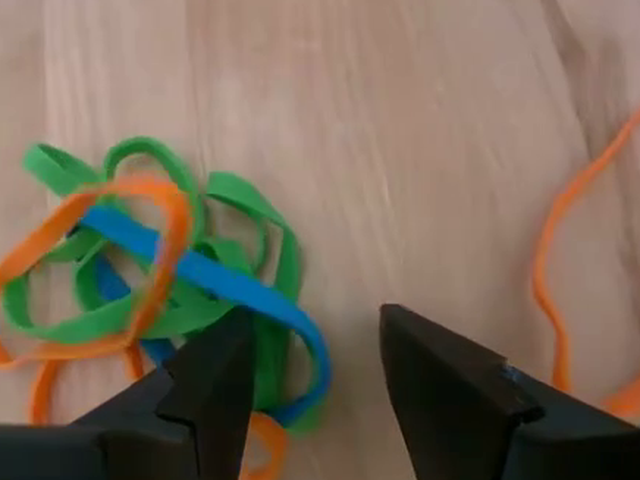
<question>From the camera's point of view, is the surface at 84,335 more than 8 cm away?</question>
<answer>yes</answer>
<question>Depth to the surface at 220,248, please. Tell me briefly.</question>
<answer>About 11.3 cm.</answer>
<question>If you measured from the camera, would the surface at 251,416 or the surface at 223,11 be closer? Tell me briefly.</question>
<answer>The surface at 251,416 is closer to the camera.</answer>
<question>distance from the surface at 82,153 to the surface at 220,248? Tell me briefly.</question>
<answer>Straight line: 5.3 cm.</answer>
